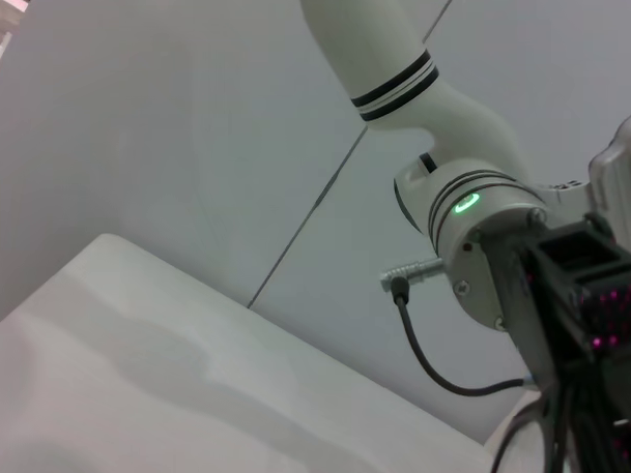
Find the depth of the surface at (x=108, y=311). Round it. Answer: 0.52 metres
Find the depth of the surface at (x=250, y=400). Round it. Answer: 0.54 metres
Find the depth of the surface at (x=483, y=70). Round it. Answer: 0.67 metres
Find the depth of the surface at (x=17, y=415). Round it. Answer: 0.36 metres
